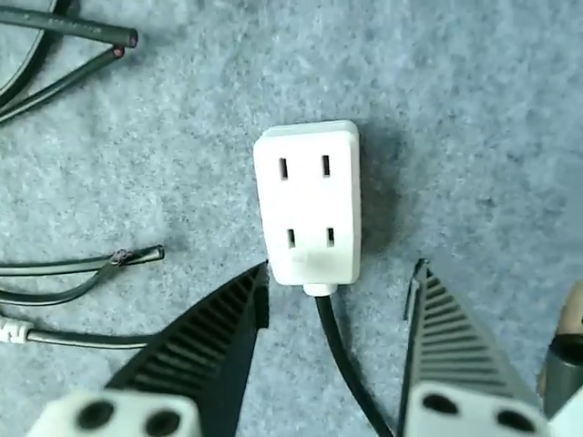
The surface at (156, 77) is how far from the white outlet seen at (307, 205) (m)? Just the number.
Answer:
0.067
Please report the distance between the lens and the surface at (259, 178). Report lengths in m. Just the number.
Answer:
0.122
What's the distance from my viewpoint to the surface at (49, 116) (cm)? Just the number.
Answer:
15.2
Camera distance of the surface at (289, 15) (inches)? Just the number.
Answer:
4.8
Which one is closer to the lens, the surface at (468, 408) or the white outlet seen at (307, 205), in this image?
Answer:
surface at (468, 408)
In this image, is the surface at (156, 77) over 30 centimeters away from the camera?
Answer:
no
